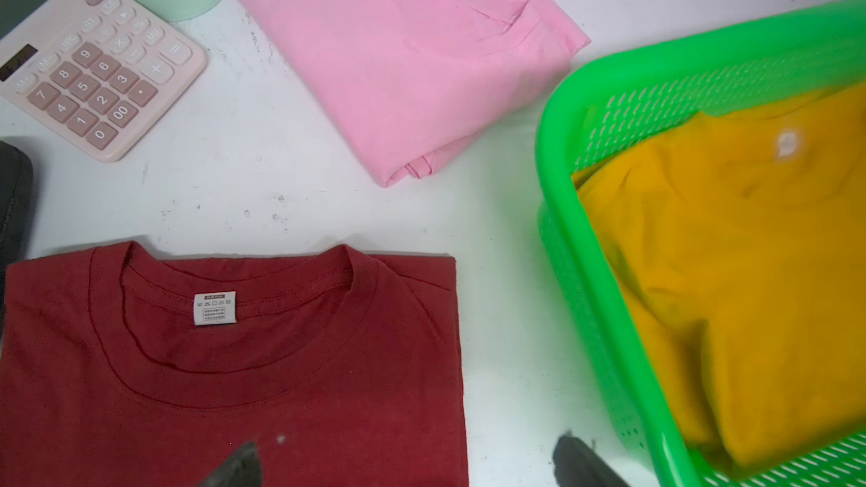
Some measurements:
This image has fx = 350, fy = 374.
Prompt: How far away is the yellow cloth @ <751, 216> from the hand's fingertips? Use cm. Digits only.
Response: 30.8

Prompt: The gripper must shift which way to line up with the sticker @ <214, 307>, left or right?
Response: left

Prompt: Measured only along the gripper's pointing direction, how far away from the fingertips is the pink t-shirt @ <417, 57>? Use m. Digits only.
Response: 0.266

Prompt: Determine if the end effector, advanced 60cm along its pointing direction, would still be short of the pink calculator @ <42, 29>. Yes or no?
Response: no

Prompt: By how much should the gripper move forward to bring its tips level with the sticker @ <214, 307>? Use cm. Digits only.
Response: 13.4

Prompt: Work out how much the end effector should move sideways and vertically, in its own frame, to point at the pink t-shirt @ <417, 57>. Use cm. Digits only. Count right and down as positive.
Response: 0.3, -9.8

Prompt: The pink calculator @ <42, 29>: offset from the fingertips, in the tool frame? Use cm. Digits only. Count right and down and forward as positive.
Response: -28.5, -11.6, 25.0

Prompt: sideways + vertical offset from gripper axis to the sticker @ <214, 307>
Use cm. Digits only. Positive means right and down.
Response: -13.5, 4.5

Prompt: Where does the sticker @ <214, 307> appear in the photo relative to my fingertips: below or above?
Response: above

